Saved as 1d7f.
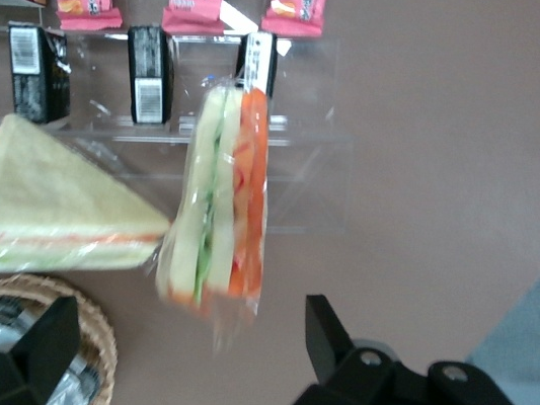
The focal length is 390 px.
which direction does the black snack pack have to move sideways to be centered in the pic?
Right
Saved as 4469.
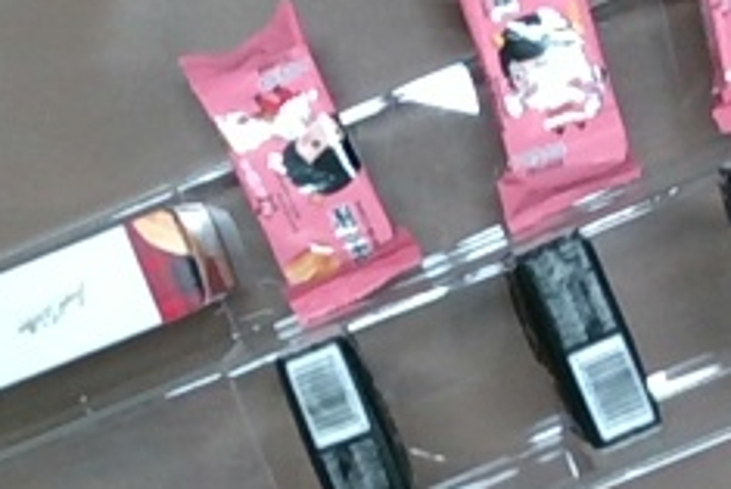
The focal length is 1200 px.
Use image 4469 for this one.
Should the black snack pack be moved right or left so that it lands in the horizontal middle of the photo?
Left
